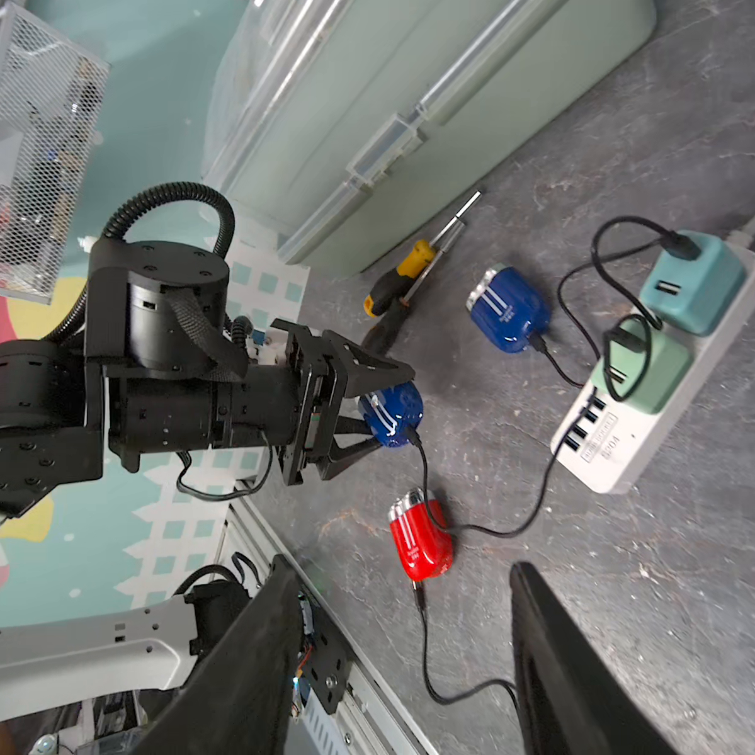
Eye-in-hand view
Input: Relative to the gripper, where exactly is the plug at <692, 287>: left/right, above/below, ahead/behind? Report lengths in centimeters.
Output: Right by 14.6 centimeters, up by 2.6 centimeters and forward by 14.5 centimeters.
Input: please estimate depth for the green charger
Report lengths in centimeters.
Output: 22.7 centimeters.
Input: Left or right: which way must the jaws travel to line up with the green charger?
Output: Right.
